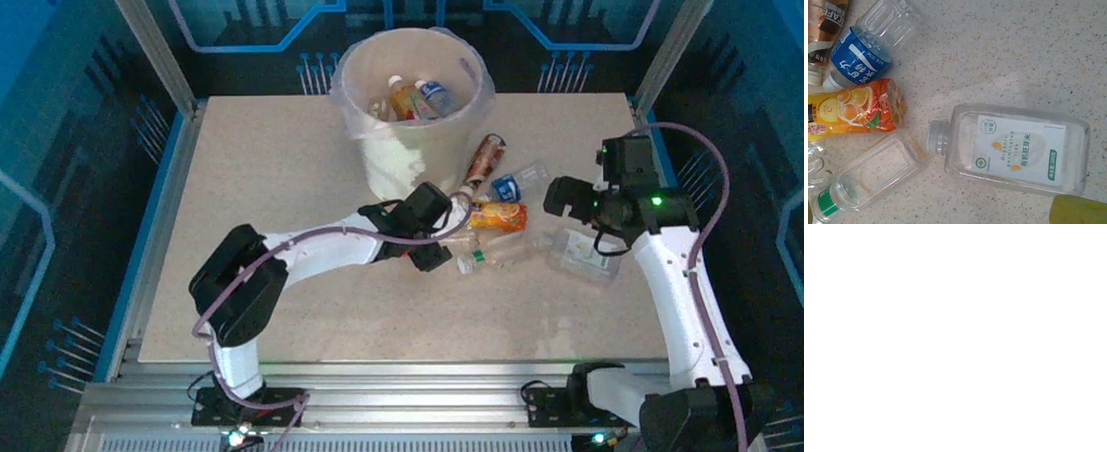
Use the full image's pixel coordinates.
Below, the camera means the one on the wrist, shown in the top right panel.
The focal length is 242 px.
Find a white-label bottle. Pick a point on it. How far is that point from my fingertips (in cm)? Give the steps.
Where the fingertips would meet: pixel (929, 207), depth: about 9.3 cm
White-label bottle: pixel (1017, 149), depth: about 24.5 cm
Forward = object depth - fingertip depth = 24.5 - 9.3 = 15.2 cm
Right of the fingertips: about 9.2 cm
Down from the fingertips: about -0.3 cm
Straight-line distance = sqrt(forward^2 + right^2 + down^2) = sqrt(15.2^2 + 9.2^2 + (-0.3)^2) = 17.8 cm
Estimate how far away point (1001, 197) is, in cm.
29.2
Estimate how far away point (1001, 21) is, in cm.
31.6
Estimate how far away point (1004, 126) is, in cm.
25.0
